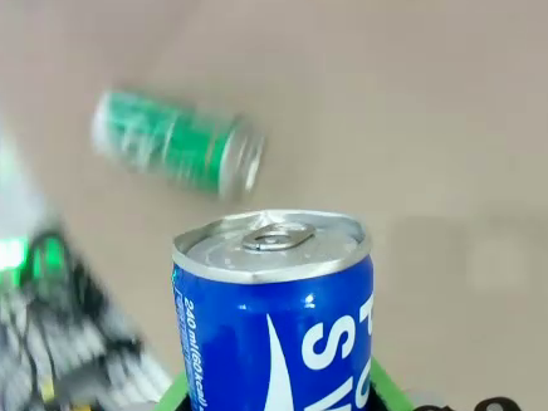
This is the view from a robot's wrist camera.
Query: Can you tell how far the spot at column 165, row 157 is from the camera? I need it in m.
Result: 0.320 m
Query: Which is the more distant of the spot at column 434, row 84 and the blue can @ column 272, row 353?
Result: the spot at column 434, row 84
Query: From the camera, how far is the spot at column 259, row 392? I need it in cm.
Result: 9.5 cm
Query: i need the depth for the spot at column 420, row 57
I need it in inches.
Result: 11.3 in
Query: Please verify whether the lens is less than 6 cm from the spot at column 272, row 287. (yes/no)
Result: no
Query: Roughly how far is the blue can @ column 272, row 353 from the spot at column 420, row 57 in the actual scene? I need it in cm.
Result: 25.5 cm
